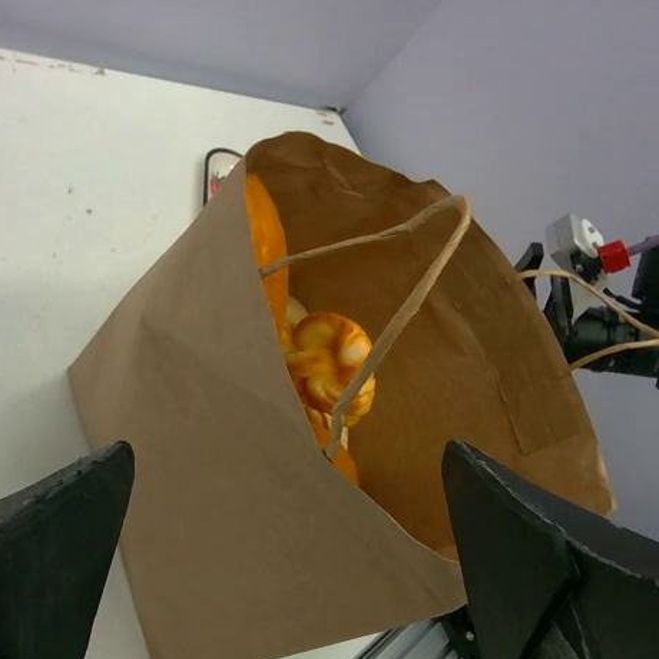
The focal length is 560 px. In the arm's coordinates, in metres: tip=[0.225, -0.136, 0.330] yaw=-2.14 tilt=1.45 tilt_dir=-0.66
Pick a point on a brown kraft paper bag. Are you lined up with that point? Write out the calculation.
Brown kraft paper bag: at (260, 558)
Spot straight below the gripper: (21, 604)
Error right in the picture ≈ 0.070 m
Error up in the picture ≈ 0.004 m
Picture right, in the arm's axes = (cos(yaw), sin(yaw)) = (cos(-2.14), sin(-2.14)) = (-0.539, -0.842)
Picture up, in the arm's axes = (-sin(yaw), cos(yaw)) = (0.842, -0.539)
Move = error right × picture right + error up × picture up = 0.070 × (-0.539, -0.842) + 0.004 × (0.842, -0.539) = (-0.034, -0.061) m
New position = tip + move = (0.225, -0.136) + (-0.034, -0.061) = (0.191, -0.197) m
Length of the move = √((-0.034)² + (-0.061)²) = 0.070 m
Lined up (within 0.02 m)? 0.070 ≥ 0.02, so no
